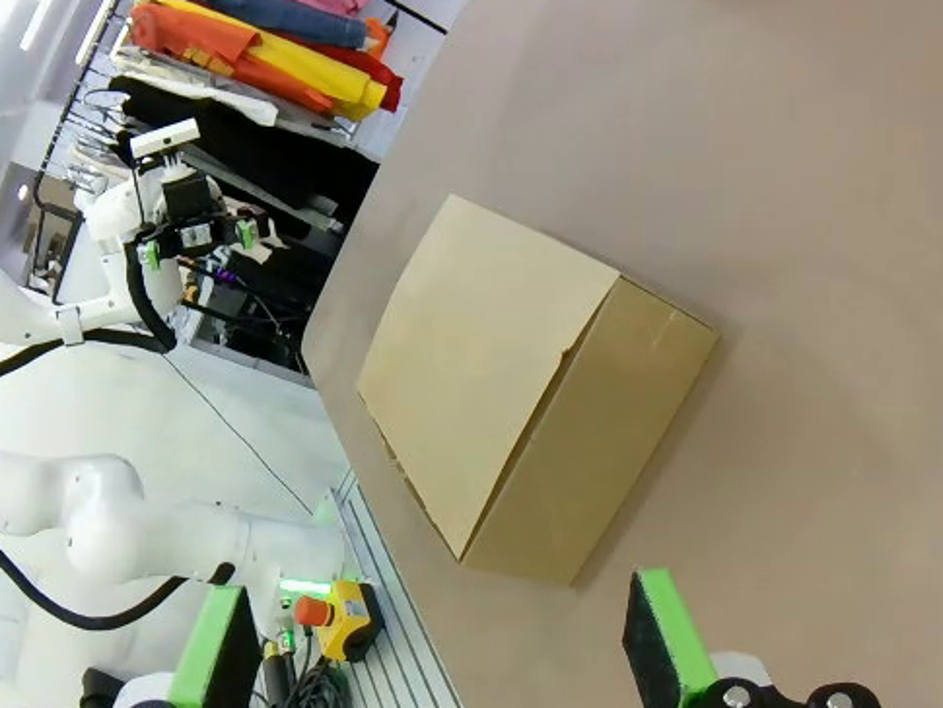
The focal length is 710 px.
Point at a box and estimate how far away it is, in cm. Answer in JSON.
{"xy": [525, 380], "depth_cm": 37.8}
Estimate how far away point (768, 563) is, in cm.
30.8
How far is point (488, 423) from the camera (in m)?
0.40
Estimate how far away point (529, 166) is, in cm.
62.3
